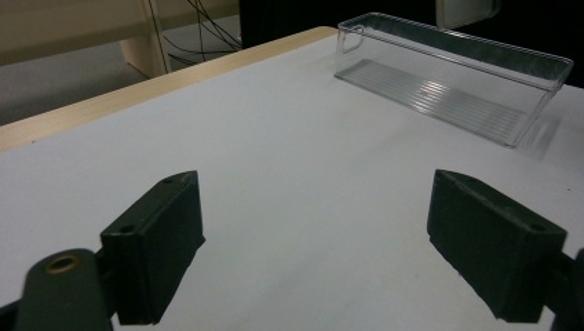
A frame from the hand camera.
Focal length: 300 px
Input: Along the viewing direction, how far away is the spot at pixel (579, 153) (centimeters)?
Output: 33.2cm
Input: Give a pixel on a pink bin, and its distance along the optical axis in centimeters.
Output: I can't spot any pink bin.
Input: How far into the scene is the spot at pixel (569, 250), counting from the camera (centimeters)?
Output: 23.4cm
